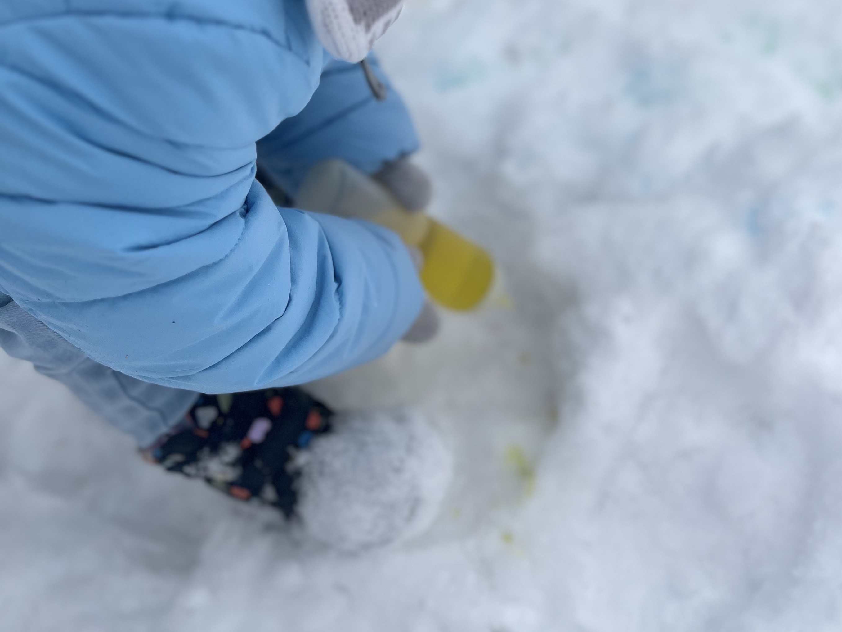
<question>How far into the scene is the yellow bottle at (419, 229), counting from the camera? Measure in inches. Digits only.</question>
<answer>29.5</answer>
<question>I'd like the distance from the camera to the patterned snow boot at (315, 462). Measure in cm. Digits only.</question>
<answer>68.5</answer>
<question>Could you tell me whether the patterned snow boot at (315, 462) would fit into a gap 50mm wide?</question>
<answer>no</answer>
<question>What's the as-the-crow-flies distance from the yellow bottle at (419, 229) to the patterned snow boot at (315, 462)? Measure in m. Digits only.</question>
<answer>0.161</answer>
